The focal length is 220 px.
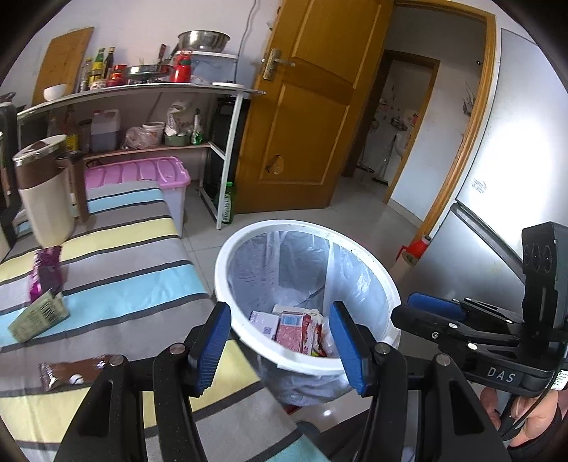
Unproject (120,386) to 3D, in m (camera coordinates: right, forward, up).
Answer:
(-0.055, 0.048, -0.047)

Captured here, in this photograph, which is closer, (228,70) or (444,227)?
(444,227)

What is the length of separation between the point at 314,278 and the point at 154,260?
27.4cm

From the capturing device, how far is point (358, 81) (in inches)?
41.04

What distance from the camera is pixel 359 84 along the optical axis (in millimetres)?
1070

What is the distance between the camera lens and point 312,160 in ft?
4.358

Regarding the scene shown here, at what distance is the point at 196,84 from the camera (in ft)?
2.014

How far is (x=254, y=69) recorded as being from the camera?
1013 mm

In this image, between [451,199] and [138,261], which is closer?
[138,261]

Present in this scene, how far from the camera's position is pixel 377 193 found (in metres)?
2.645

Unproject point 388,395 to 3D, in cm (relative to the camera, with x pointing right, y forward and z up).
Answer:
(3.4, 5.1, -4.6)

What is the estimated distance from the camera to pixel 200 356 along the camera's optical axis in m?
0.071

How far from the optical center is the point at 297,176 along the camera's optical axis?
135.8 centimetres

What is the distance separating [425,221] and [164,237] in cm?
127.0

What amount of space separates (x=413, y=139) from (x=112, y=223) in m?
2.607

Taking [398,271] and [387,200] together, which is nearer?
[398,271]

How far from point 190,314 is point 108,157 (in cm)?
114.3

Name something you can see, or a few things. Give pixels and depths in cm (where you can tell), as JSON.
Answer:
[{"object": "beige canister", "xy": [44, 192]}, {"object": "white carton", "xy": [265, 323], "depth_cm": 26.0}, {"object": "shelf rack", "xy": [142, 92]}, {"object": "pink-lidded storage box", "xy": [142, 174], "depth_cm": 76.9}, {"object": "white trash bin", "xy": [227, 263], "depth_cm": 24.3}, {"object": "brown wrapper", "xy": [71, 370]}]
